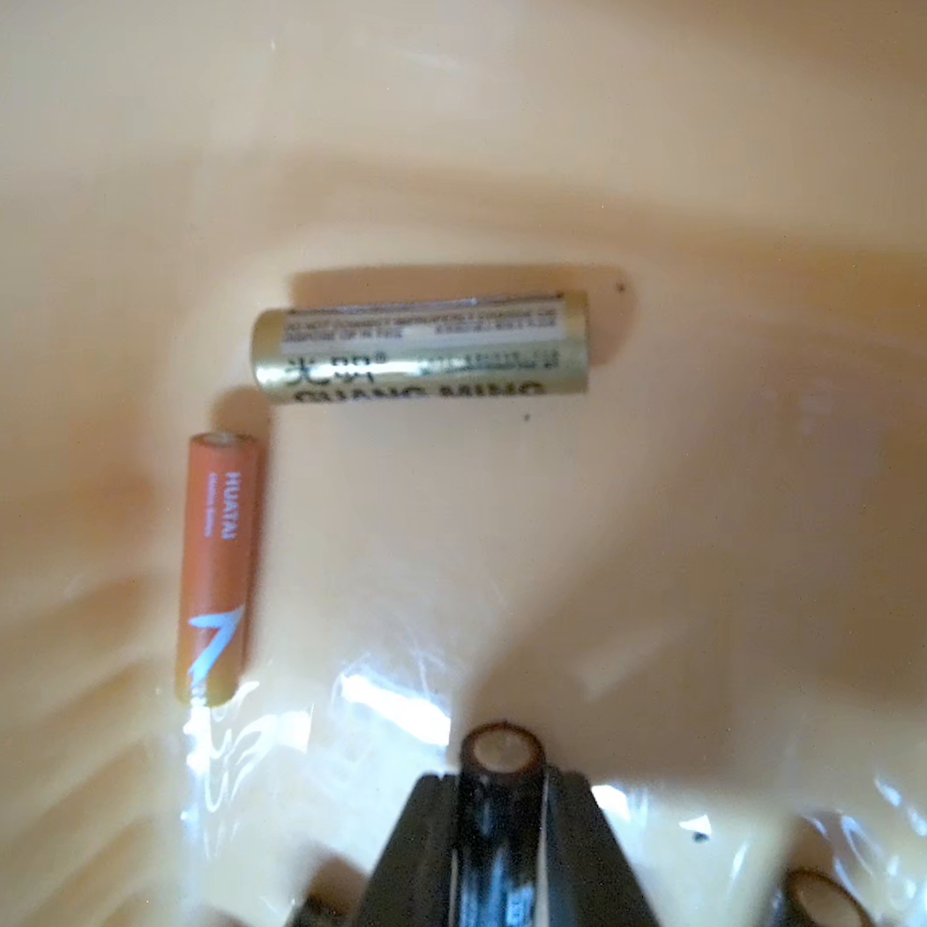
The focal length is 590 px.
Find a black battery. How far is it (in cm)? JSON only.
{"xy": [498, 820], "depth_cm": 8.3}
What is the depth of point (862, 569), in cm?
8.7
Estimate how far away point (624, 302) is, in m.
0.085
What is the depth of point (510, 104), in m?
0.080
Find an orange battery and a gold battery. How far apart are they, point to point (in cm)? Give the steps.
Orange battery: at (217, 566), depth ≈ 9.5 cm
Gold battery: at (421, 355), depth ≈ 7.9 cm
Offset across the image ≈ 4.5 cm
Depth offset = 9.5 - 7.9 = 1.6 cm
Distance = √(offset across the image² + depth offset²) = √(4.5² + 1.6²) = 4.8 cm
